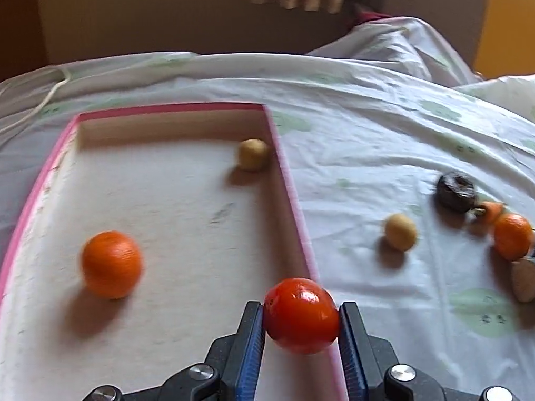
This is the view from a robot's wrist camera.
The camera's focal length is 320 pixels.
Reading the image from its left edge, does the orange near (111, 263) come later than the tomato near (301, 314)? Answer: no
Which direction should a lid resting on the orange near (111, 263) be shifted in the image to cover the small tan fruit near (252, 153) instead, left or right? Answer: right
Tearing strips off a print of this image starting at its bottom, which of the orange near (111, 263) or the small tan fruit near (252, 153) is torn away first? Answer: the orange
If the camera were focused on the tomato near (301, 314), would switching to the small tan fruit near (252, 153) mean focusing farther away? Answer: yes
